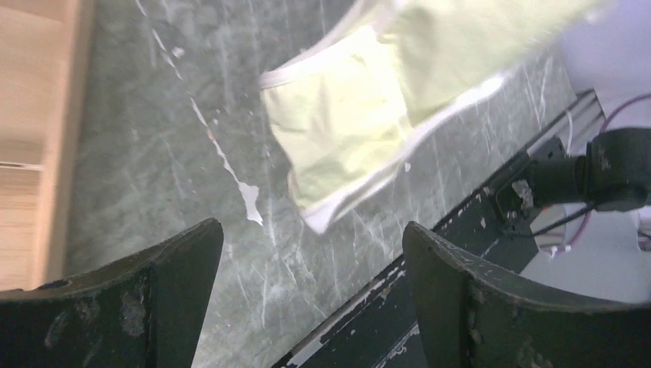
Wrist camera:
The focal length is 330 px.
The approach-axis offset between the TCP and the underwear at [410, 61] is 8.1cm.
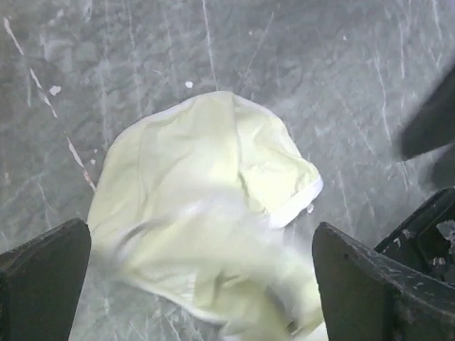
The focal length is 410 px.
The approach-axis offset between the TCP and the cloth at [209, 181] is 12.2cm.
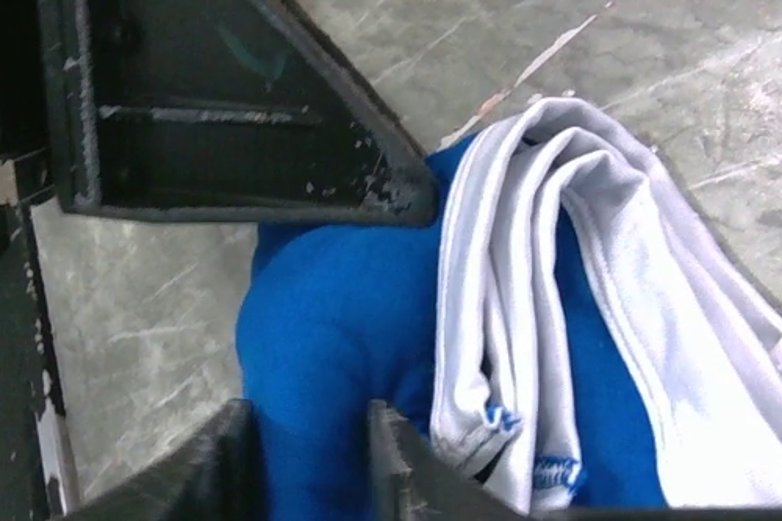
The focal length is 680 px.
The approach-axis offset between the TCP and the cloth at [337, 316] is 1.2cm.
